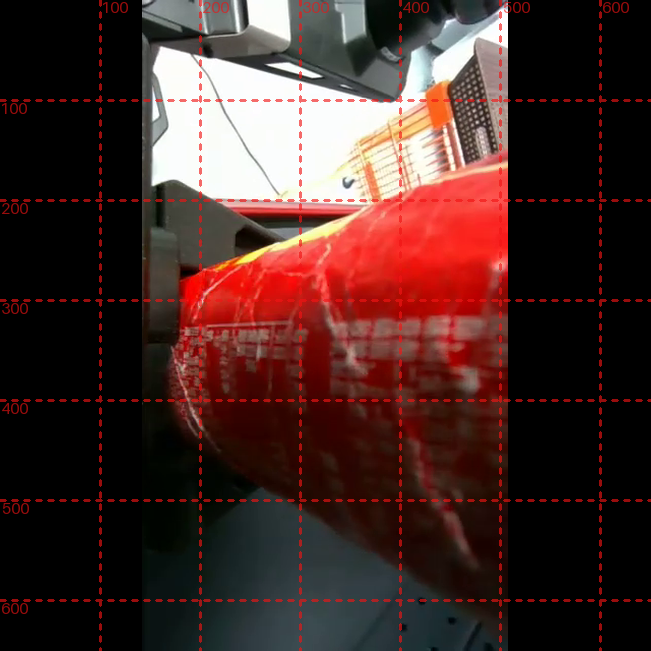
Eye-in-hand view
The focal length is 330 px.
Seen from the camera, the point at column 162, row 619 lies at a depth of 156 millimeters.
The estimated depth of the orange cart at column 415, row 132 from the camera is 731 millimeters.
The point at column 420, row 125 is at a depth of 715 millimeters.
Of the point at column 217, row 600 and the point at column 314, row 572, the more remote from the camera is the point at column 314, row 572.
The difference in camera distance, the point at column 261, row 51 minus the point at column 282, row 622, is 144 millimeters.
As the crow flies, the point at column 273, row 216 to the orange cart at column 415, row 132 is 670 millimeters.
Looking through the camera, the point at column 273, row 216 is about 211 millimeters away.
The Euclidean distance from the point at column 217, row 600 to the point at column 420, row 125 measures 828 millimeters.
